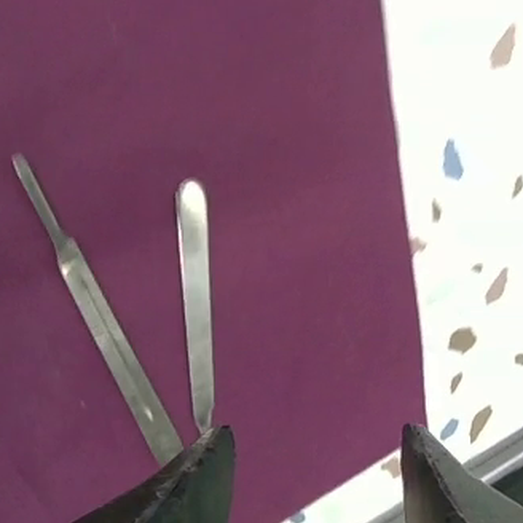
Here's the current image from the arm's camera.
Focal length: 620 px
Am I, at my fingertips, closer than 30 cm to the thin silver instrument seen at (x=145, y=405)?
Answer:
yes
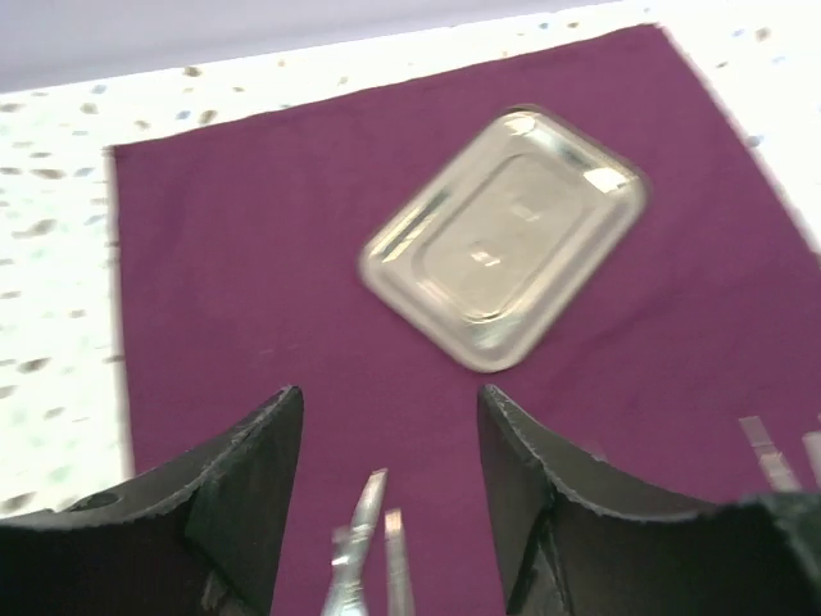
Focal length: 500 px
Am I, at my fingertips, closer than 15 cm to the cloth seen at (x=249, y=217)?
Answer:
no
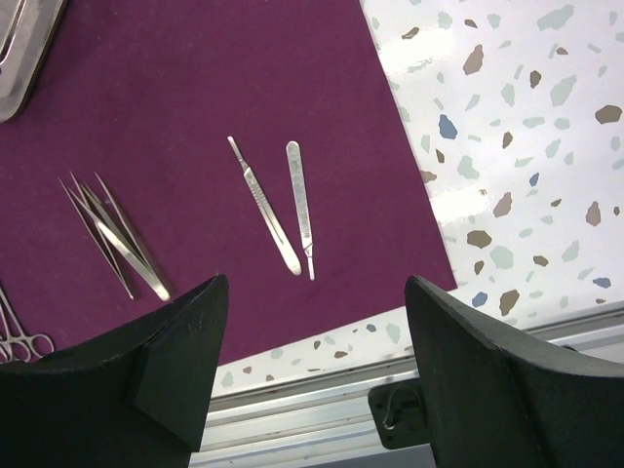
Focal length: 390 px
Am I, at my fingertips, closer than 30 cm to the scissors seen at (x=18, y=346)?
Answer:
no
